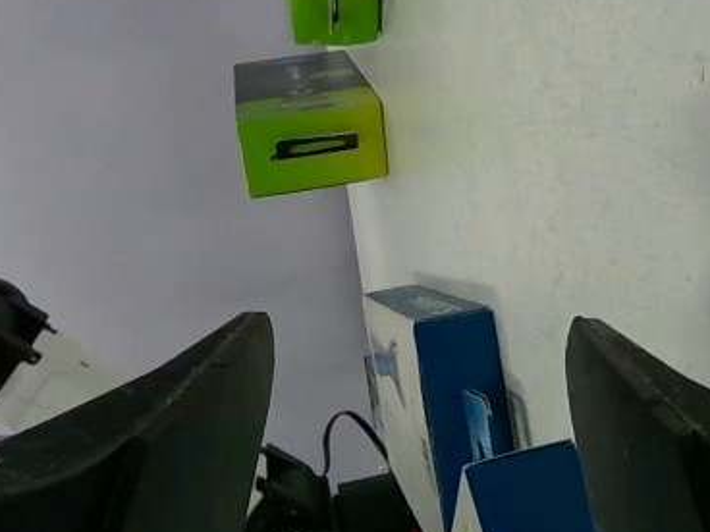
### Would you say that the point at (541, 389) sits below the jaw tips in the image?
yes

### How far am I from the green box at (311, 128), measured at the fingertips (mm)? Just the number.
368

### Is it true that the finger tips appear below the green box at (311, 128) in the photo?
yes

